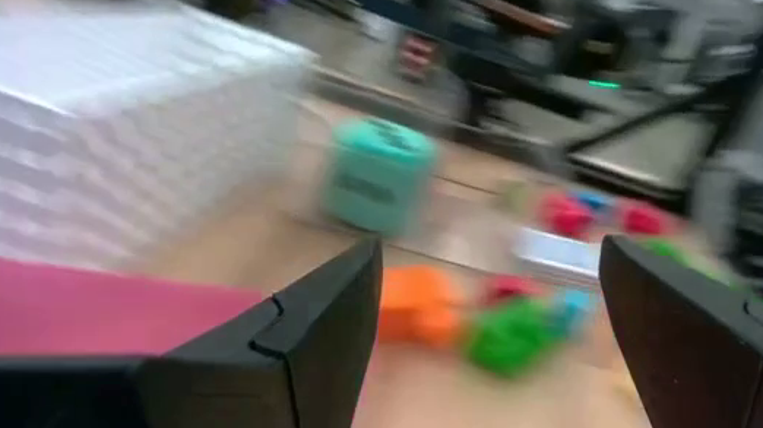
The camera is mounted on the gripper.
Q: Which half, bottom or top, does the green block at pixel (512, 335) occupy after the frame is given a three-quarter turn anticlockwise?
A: Bottom
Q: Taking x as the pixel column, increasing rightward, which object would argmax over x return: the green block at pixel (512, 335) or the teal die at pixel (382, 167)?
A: The green block
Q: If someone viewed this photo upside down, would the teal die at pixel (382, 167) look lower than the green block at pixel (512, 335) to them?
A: Yes
